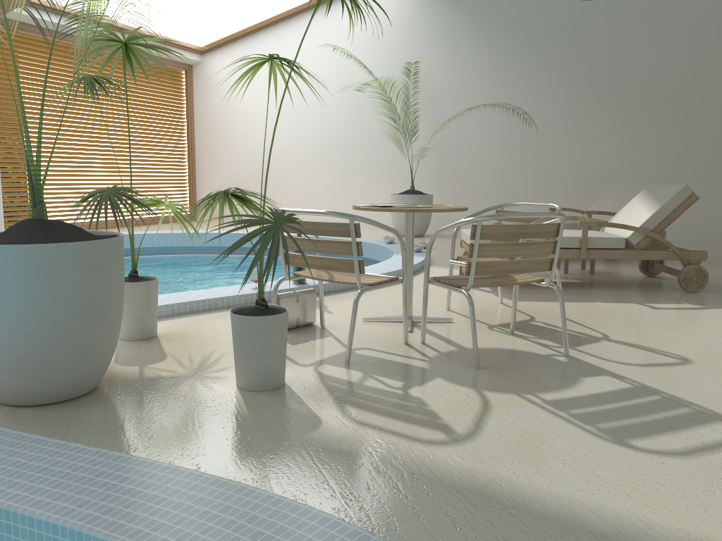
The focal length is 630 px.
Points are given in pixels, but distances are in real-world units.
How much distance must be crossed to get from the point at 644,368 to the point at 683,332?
904mm

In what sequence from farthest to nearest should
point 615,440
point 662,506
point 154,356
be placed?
point 154,356 > point 615,440 > point 662,506

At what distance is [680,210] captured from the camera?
5012 mm

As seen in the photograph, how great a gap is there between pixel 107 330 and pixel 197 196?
1029 centimetres

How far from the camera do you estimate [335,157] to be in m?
11.0

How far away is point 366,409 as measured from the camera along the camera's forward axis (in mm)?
2423

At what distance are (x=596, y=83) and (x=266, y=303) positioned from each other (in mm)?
8085

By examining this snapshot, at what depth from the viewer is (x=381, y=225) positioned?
308 cm

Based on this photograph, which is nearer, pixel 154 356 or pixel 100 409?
pixel 100 409

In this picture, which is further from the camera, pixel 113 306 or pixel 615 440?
pixel 113 306

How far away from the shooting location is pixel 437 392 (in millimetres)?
2620

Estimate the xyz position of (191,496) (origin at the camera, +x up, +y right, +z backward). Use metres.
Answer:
(-0.58, -0.43, -1.59)

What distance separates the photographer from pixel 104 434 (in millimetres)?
2167

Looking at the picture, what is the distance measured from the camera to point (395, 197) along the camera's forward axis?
941cm

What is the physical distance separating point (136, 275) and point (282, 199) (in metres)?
8.28

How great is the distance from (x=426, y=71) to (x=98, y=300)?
8701 mm

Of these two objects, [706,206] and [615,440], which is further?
[706,206]

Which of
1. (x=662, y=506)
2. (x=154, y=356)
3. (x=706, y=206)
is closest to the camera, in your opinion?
(x=662, y=506)

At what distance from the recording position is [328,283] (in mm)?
4848

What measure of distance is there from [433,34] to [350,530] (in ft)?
31.9

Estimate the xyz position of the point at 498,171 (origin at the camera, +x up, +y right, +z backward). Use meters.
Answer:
(1.57, 2.18, -9.91)

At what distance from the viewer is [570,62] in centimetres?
926

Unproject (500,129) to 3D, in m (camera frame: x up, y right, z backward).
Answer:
(2.21, 2.20, -9.81)
